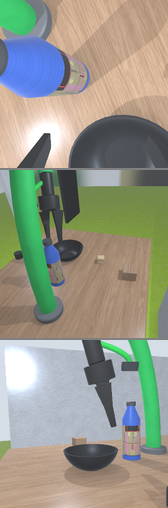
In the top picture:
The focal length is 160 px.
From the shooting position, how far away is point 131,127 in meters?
0.232

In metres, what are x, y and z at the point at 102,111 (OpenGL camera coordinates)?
(0.030, -0.046, -0.259)

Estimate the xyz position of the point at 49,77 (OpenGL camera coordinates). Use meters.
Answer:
(-0.029, 0.005, -0.139)

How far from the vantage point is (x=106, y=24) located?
263 mm

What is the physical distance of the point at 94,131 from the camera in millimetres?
232

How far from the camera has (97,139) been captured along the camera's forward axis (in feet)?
0.803

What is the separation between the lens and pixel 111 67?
258mm

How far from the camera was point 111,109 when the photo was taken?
10.05 inches

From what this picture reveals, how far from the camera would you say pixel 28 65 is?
122mm

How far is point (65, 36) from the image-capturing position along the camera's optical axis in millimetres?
280

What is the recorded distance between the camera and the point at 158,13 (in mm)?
244
